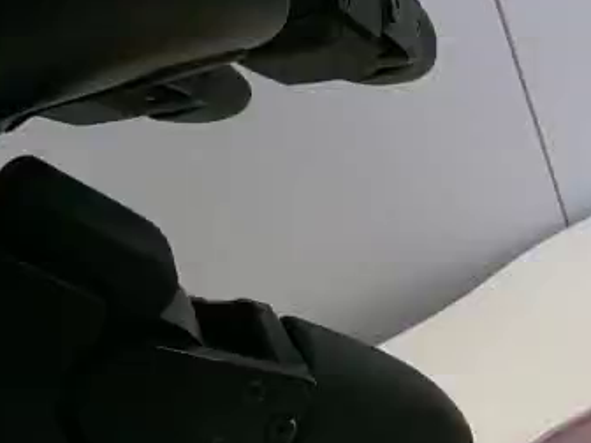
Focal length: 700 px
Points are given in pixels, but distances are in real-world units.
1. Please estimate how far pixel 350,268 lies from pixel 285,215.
About 6.0 cm.
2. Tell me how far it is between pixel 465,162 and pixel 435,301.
Roughly 10.0 cm.
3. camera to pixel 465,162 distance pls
The depth is 47.7 cm.
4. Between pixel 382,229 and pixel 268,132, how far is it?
Approximately 10.3 cm.
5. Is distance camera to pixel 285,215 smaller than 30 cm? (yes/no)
No
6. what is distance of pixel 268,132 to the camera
About 43.5 cm from the camera.
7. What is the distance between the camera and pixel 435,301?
Estimated at 49.3 cm.
